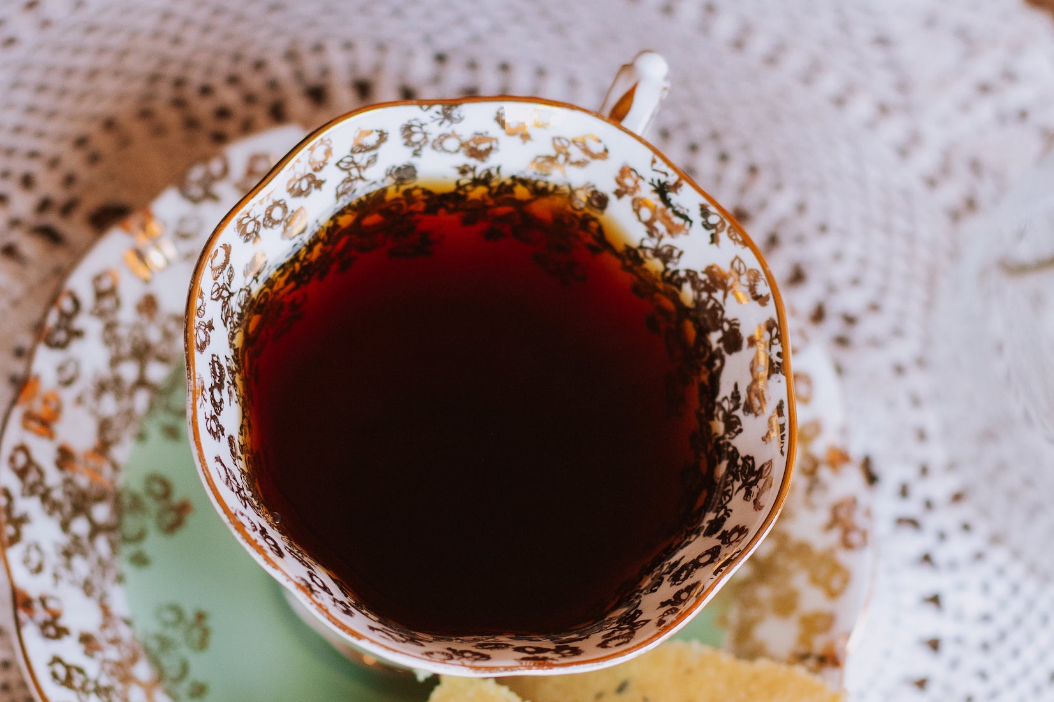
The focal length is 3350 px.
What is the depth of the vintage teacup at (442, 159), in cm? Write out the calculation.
Edge pixels: (186, 389), (791, 389)
True size ~ 9.8 cm
Apparent size = 791 - 186 = 605 px
Depth = focal length * true size / apparent size = 3350 * 9.8 / 605 = 54.3 cm
